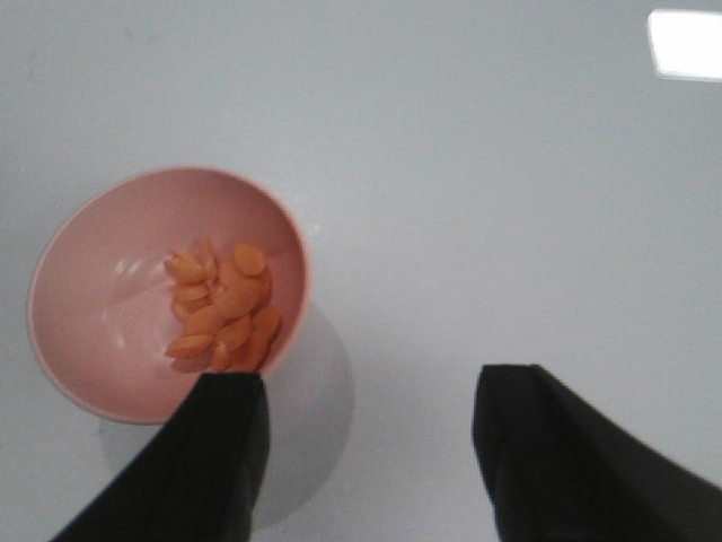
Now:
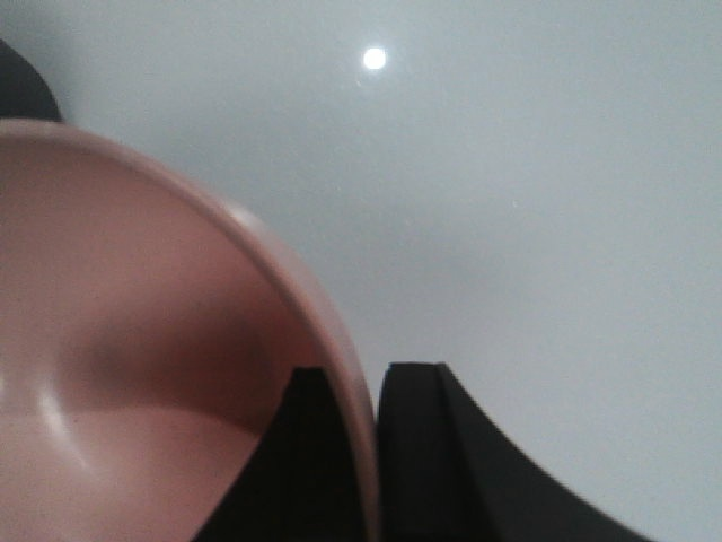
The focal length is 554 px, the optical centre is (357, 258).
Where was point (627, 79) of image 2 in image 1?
[392, 59]
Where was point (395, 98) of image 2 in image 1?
[233, 103]
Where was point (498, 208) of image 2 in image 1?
[324, 151]
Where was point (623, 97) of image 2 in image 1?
[392, 69]
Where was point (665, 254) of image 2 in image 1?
[447, 152]
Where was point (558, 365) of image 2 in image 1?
[394, 238]
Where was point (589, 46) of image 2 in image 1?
[362, 46]
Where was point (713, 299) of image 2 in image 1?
[488, 170]
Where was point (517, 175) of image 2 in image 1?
[333, 129]
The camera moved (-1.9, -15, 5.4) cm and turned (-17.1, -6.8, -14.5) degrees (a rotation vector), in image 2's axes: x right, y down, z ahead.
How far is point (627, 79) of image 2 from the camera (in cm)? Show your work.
Same point in image 1: (392, 59)
Lens distortion: small
Corrected for the turn = (392, 59) rotated by (17.1, 6.8, 14.5) degrees = (553, -134)
Disparity in y = -134 − 79 = -213 px
Pixels from centre = -134 − 258 = -392 px
Depth = (focal length × move down − pixels from centre × move ahead) / disparity = (554 × (-15) − (-392) × 5.4) / (-213) = (-8310 − (-2116.8)) / (-213) = -6193.2 / (-213) = 29.1 cm
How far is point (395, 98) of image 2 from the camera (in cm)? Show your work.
Same point in image 1: (233, 103)
Lens distortion: small
Corrected for the turn = (233, 103) rotated by (17.1, 6.8, 14.5) degrees = (358, -115)
Disparity in y = -115 − 98 = -213 px
Pixels from centre = -115 − 258 = -373 px
Depth = (focal length × move down − pixels from centre × move ahead) / disparity = (554 × (-15) − (-373) × 5.4) / (-213) = (-8310 − (-2014.2)) / (-213) = -6295.8 / (-213) = 29.6 cm
